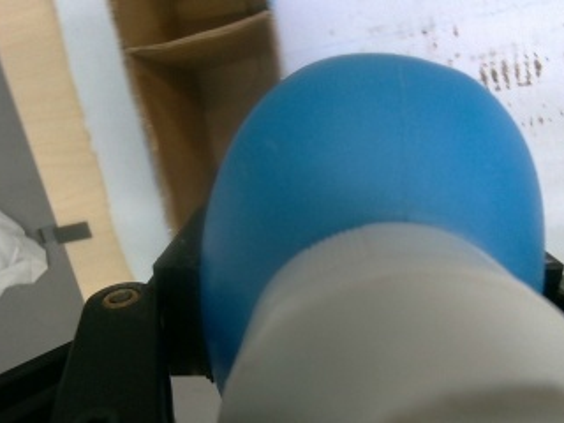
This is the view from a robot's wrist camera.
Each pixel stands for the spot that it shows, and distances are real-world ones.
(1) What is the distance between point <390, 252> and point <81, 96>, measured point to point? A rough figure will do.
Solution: approx. 452 mm
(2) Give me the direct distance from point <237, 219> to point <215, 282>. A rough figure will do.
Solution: approx. 16 mm
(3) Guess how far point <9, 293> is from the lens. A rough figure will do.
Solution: approx. 1257 mm
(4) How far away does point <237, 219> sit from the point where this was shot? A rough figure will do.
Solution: approx. 87 mm
